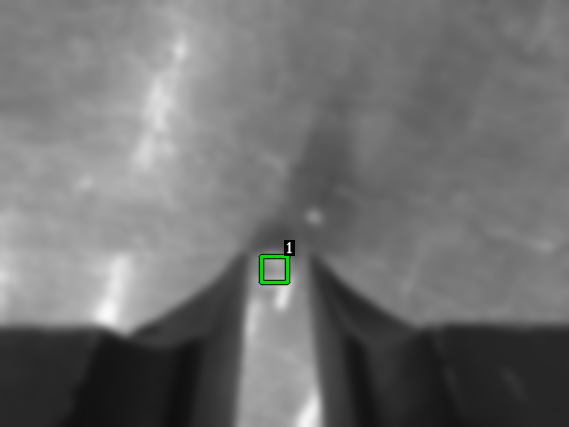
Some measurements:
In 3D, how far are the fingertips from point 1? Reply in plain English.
Roughly 0.003 m.
